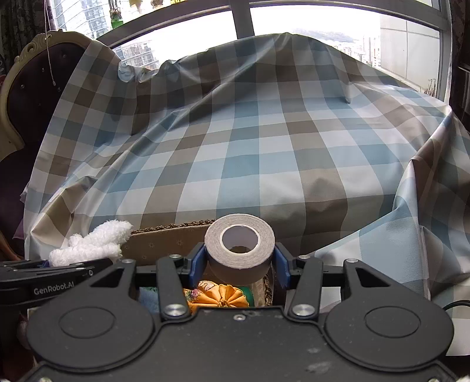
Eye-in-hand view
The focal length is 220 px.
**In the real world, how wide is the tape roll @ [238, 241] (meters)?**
about 0.042 meters

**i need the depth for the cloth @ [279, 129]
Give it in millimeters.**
about 451 millimeters

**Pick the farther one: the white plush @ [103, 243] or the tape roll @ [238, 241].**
the white plush

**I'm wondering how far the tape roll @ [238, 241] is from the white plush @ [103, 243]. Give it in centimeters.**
about 14.7 centimeters

